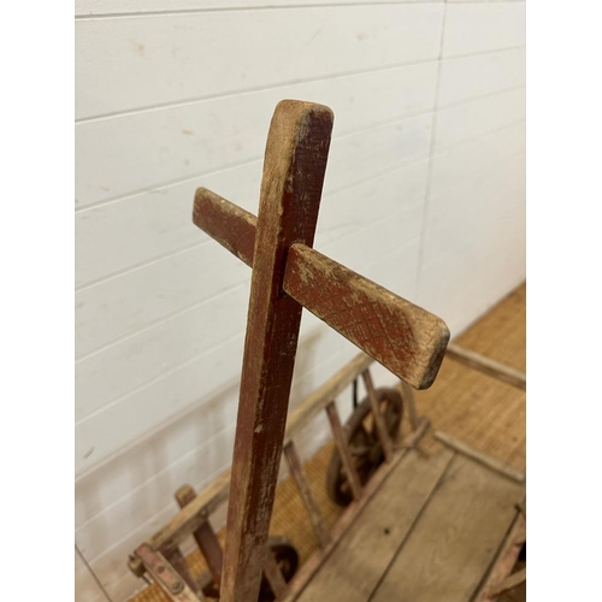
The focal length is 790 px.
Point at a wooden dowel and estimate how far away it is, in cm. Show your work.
Position in the image: (306, 493)
Edges: (287, 444), (325, 546)
Apparent span = sqrt((325 - 287)**2 + (546 - 444)**2) = 109 px
Real span ~ 19.3 cm
Depth = focal length * real span / apparent span = 790 * 19.3 / 109 = 139.9 cm
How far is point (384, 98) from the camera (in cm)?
147.3
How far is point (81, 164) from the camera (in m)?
1.114
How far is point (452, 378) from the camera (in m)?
2.074
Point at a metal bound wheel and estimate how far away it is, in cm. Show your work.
Position in the image: (364, 443)
Edges: (332, 500), (394, 389)
Apparent span = sqrt((394 - 332)**2 + (500 - 389)**2) = 127 px
Real span ~ 26.9 cm
Depth = focal length * real span / apparent span = 790 * 26.9 / 127 = 167.3 cm
